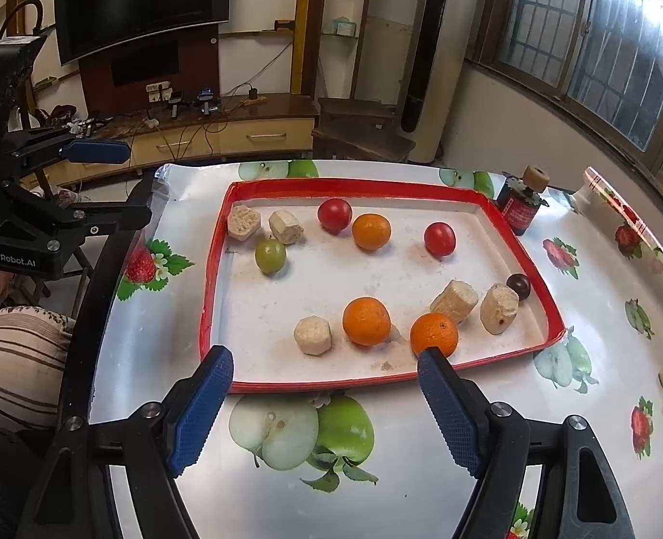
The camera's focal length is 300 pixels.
closer one (the red-rimmed white tray located at 215,248, the spot at pixel 228,106):
the red-rimmed white tray located at 215,248
the green fruit located at 270,255 distance from viewpoint:
23.2cm
distance camera to the dark plum located at 517,287:
24.8cm
d(the dark plum located at 517,287, the green fruit located at 270,255):
23.2cm
the spot at pixel 491,210 camera range:
31.4cm
proximity winner the spot at pixel 132,335 vs the spot at pixel 188,301:
the spot at pixel 132,335
range to the spot at pixel 361,122:
125.6cm
the spot at pixel 572,325 camera range:
24.6cm
